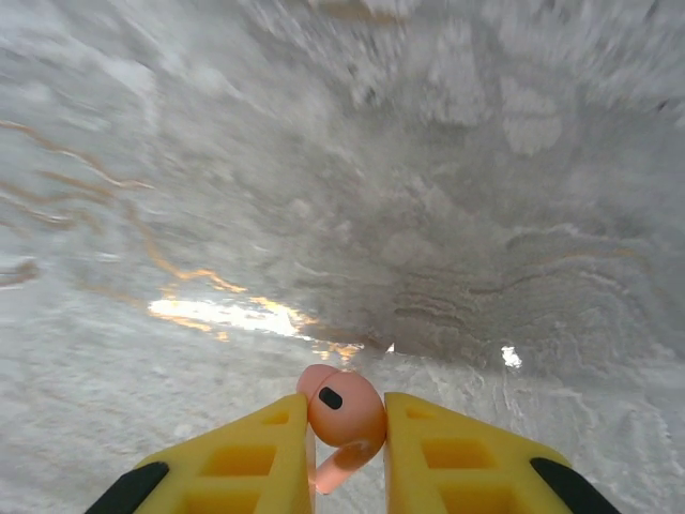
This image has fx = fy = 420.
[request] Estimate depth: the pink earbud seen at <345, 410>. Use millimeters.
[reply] 87mm
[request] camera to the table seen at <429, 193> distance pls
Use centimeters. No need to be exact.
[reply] 10cm
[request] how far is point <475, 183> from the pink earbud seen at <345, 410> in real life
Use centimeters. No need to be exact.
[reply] 6cm
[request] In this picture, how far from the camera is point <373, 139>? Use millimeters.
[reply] 95mm
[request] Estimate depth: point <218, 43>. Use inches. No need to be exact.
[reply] 4in
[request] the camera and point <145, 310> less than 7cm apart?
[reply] no
